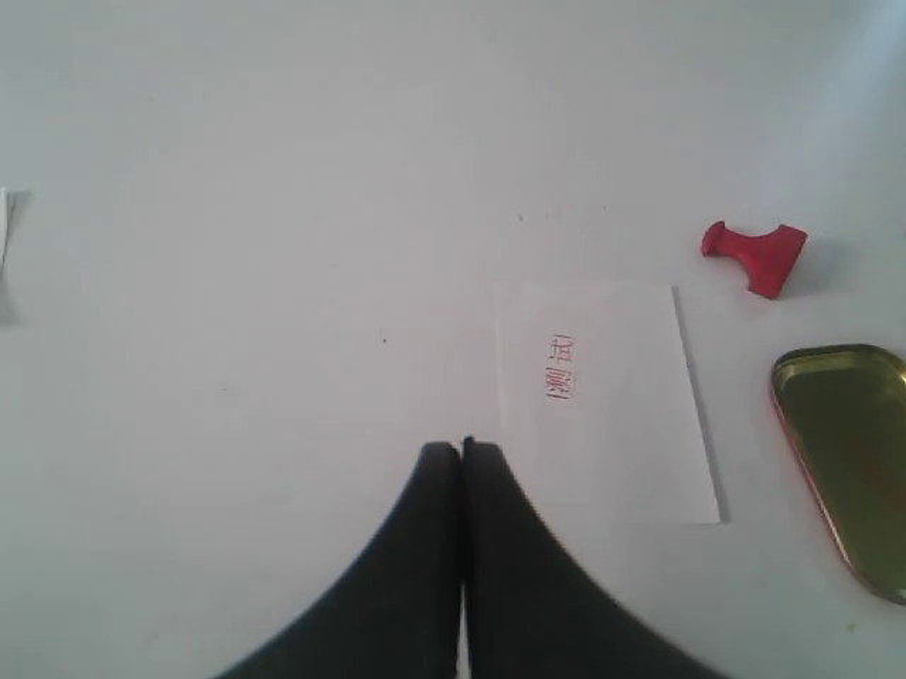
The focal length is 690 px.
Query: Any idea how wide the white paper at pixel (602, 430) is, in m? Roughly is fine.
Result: 0.10m.
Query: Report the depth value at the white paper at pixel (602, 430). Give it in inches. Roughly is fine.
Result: 14in.
